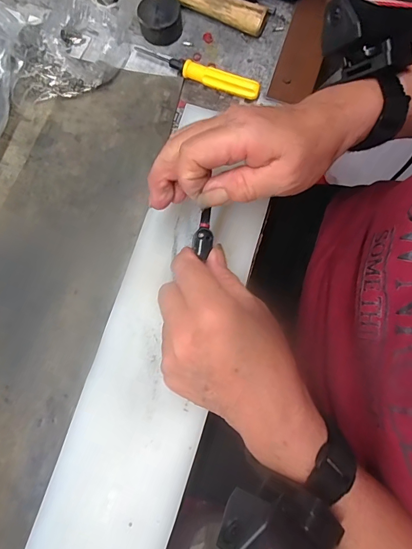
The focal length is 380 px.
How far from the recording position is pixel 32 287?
12.43 inches

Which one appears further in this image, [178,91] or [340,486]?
[178,91]

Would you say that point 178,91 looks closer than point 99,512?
No

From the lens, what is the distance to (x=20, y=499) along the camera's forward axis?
0.951 feet

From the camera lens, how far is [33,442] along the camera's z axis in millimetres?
296

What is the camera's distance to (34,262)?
31.9cm

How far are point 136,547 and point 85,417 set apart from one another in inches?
3.69

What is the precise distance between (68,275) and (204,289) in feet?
0.494

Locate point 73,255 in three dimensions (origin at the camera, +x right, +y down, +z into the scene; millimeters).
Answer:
(-108, -17, 318)

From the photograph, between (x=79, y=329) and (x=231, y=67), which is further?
(x=231, y=67)

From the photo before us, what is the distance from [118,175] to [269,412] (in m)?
0.229

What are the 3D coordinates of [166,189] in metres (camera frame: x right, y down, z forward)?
(-0.025, -0.056, 0.249)

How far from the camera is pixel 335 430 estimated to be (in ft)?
0.714

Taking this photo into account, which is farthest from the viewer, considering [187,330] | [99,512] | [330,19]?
[99,512]

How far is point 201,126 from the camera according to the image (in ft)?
0.765

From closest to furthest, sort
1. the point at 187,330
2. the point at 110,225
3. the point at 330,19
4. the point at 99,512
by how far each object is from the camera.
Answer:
the point at 187,330 < the point at 330,19 < the point at 99,512 < the point at 110,225

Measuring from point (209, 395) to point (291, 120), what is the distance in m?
0.167

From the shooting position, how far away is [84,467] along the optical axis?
283 mm

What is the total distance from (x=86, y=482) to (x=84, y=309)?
12.5cm

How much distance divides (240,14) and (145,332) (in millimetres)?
294

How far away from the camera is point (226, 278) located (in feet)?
0.796

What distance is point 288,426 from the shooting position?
21.0 centimetres

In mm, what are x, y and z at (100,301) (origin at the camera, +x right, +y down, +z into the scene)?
(-84, 20, 309)
